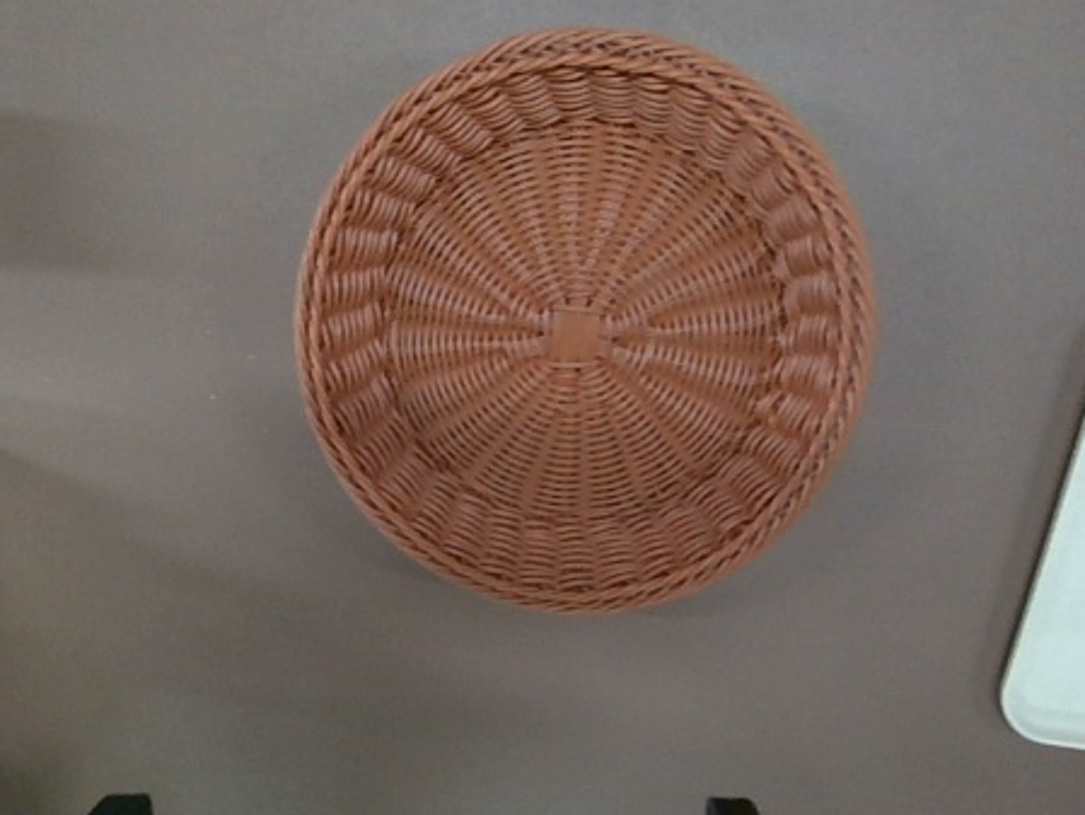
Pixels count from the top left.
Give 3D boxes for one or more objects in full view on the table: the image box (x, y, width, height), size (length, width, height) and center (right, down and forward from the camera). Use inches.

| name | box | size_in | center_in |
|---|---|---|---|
| brown wicker basket | [297, 29, 578, 583] | [11.2, 11.0, 2.4] | [0.7, -1.4, 20.1] |

